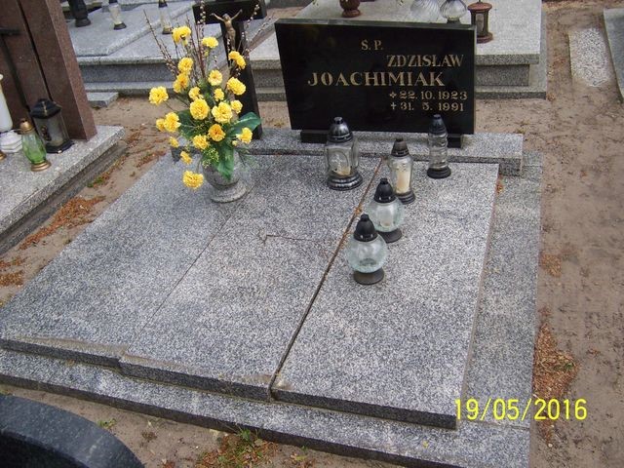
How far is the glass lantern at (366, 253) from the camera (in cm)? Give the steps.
Opposite edges: (366, 213), (366, 285)
Actual span ~ 24.6 cm
Apparent span = 285 - 213 = 72 px
Focal length ~ 590 px
Distance from the camera = focal length * actual span / apparent span = 590 * 24.6 / 72 = 201.6 cm
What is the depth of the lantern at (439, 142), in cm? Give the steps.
Opposite edges: (439, 114), (439, 179)
Actual span ~ 28.2 cm
Apparent span = 179 - 114 = 65 px
Distance from the camera = focal length * actual span / apparent span = 590 * 28.2 / 65 = 256.0 cm
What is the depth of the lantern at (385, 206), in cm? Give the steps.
Opposite edges: (376, 187), (400, 238)
Actual span ~ 21.2 cm
Apparent span = sqrt((400 - 376)**2 + (238 - 187)**2) = 56 px
Distance from the camera = focal length * actual span / apparent span = 590 * 21.2 / 56 = 223.4 cm
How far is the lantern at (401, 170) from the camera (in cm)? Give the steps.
Opposite edges: (399, 137), (403, 204)
Actual span ~ 27.5 cm
Apparent span = sqrt((403 - 399)**2 + (204 - 137)**2) = 67 px
Distance from the camera = focal length * actual span / apparent span = 590 * 27.5 / 67 = 242.2 cm
